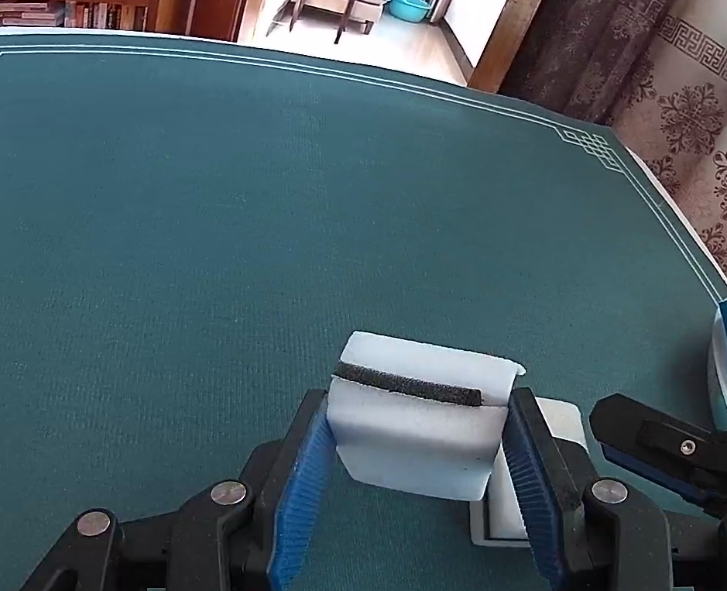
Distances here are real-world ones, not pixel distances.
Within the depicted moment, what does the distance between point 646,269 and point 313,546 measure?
1.045 feet

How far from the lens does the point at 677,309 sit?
1.012 ft

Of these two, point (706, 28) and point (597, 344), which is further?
point (706, 28)

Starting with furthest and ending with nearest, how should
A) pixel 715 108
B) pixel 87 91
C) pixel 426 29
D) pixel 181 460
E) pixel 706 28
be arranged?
pixel 426 29, pixel 715 108, pixel 706 28, pixel 87 91, pixel 181 460

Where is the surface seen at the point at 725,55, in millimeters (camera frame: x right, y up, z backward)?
(568, 386, -527)

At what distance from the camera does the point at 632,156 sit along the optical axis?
493 mm

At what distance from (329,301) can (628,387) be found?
17.5 centimetres

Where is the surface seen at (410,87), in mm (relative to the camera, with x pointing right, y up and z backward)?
(40, 192, -411)

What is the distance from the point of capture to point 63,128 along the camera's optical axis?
25.4cm

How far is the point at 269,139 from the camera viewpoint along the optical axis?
299 mm

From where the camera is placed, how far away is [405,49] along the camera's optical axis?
293.8 cm

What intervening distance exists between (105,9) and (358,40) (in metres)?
2.212

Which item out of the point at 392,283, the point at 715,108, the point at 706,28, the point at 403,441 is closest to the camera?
the point at 403,441

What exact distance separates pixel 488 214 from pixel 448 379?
0.216 metres

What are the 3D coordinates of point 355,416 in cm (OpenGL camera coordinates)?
(-0.2, -3.0, -11.6)

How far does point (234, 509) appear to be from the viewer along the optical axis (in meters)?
0.077

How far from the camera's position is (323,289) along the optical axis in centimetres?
23.1

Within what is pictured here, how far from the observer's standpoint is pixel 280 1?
2522 mm

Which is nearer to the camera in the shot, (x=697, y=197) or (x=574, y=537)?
(x=574, y=537)

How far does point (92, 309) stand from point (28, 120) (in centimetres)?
17.4

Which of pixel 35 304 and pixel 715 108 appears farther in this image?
pixel 715 108

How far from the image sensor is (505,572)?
0.159 meters

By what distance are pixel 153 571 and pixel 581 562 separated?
0.236ft
